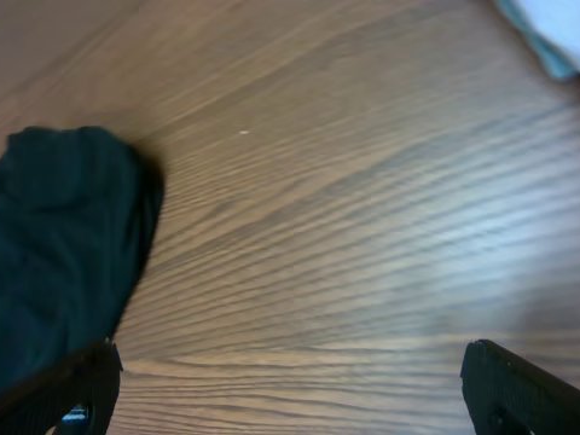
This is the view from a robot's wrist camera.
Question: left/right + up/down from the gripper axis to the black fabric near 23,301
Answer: 28 cm to the left, then 18 cm down

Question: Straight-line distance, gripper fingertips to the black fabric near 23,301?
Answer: 43 cm

